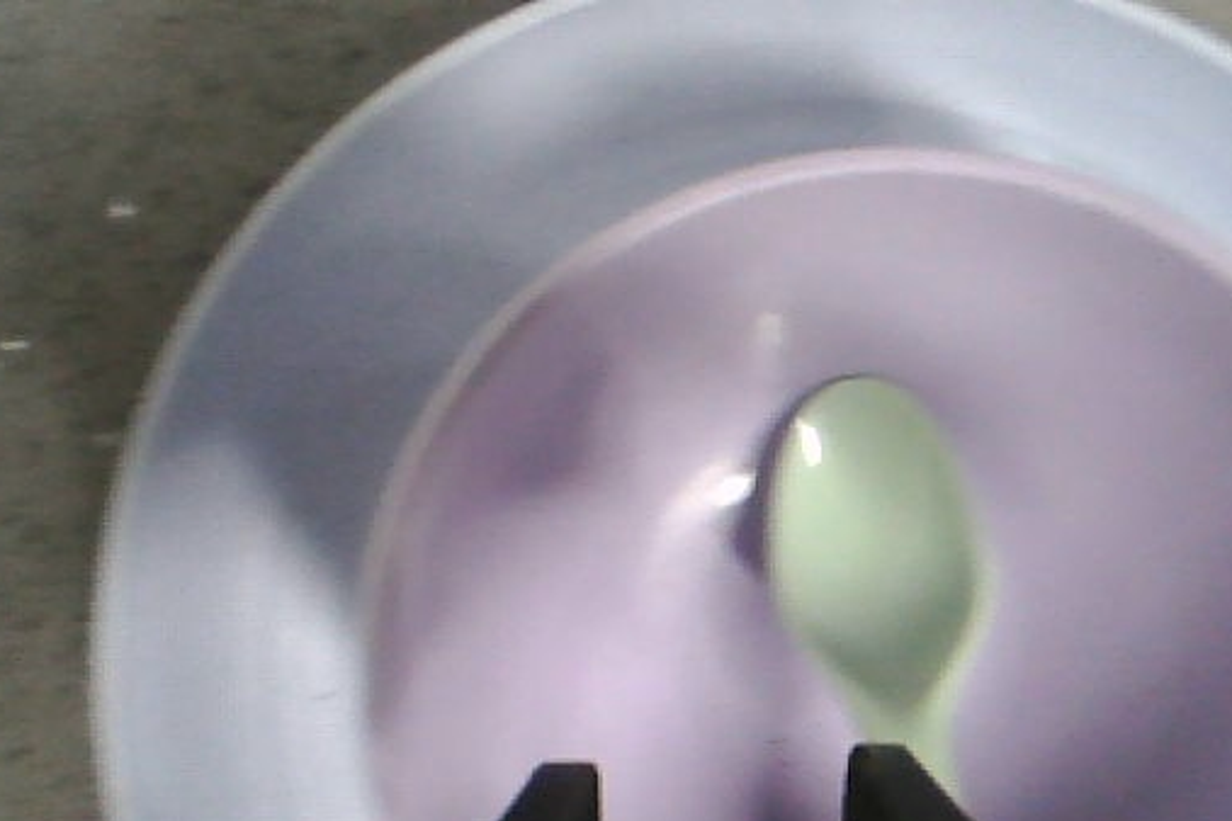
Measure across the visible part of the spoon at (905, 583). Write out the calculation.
True size ≈ 3.4 cm
Edge pixels: (786, 620), (986, 558)
Size in pixels = √((986 − 786)² + (620 − 558)²) = 209 px
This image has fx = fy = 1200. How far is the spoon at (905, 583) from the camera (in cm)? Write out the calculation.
Depth = focal length × true size / size in pixels = 1200 × 3.4 / 209 = 19.5 cm
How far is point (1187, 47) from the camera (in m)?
0.176
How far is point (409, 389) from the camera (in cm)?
19.0
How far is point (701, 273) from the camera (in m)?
0.157
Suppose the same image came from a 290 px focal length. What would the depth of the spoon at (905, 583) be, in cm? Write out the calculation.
Depth = focal length × true size / size in pixels = 290 × 3.4 / 209 = 4.7 cm
